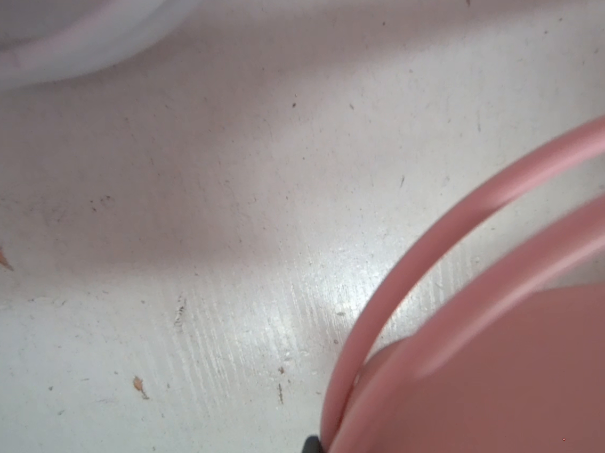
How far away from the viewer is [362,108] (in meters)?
0.127

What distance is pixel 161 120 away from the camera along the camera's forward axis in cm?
12.2

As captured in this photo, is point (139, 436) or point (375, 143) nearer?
point (375, 143)

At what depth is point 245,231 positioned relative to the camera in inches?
5.26

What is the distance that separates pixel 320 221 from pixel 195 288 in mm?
53

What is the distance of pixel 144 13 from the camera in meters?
0.111

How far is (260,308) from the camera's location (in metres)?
0.142

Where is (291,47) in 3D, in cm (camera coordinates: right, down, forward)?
(-0.3, -5.3, 12.0)

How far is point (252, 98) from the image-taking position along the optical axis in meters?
0.123

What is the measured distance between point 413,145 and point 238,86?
0.064 meters

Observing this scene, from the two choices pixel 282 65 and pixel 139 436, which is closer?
pixel 282 65

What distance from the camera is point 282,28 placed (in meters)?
0.119

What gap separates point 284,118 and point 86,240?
0.079m

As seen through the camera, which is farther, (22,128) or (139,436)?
(139,436)

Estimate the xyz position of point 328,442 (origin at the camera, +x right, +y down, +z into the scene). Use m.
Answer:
(0.006, 0.044, 0.074)

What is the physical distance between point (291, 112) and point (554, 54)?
0.098 meters

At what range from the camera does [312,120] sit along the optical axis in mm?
126

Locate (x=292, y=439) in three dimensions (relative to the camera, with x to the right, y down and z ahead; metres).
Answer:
(-0.004, 0.093, 0.160)

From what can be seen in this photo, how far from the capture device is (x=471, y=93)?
129 mm

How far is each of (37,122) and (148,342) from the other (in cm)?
7.8

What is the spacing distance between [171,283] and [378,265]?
79 millimetres
